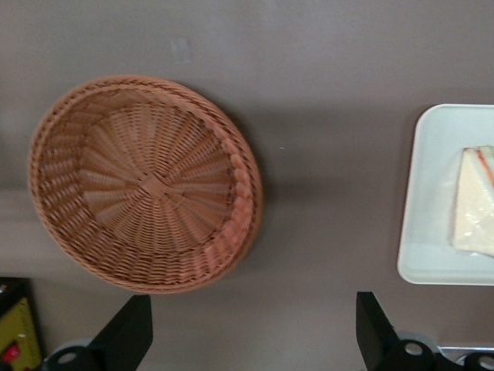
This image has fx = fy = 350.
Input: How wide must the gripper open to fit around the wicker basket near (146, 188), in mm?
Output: Roughly 297 mm.
